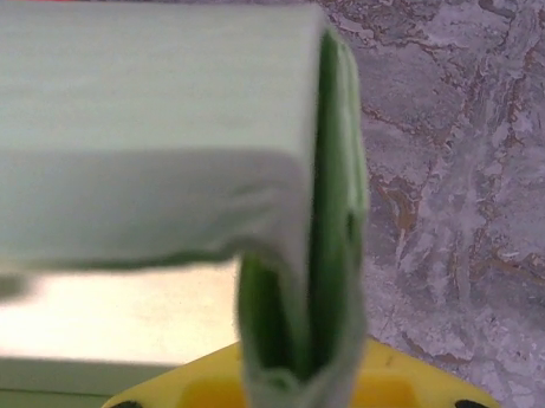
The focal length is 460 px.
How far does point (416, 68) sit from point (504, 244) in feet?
0.38

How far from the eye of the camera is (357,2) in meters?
0.28

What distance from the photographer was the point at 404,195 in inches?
10.38

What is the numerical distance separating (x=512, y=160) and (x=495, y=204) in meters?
0.03

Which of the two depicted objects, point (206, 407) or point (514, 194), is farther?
point (514, 194)

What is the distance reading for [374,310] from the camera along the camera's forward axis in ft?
0.84

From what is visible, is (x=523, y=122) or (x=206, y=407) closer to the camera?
(x=206, y=407)

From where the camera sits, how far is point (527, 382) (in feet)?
0.82

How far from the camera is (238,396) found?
0.07 m

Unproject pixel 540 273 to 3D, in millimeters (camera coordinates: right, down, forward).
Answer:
(153, 40, 258)

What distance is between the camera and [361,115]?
27.0 centimetres

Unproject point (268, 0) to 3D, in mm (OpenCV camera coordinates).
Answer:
(-2, -126, 279)

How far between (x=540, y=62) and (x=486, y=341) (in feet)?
0.57

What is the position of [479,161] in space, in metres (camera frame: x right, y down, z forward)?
(0.123, -0.025, 0.267)

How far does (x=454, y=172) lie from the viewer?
266mm

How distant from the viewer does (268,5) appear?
10.97 inches

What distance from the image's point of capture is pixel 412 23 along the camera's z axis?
0.28 metres

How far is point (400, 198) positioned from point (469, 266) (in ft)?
0.18

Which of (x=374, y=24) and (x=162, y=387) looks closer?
(x=162, y=387)

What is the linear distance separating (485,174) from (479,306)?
0.08 metres

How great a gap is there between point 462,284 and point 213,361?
0.21 meters
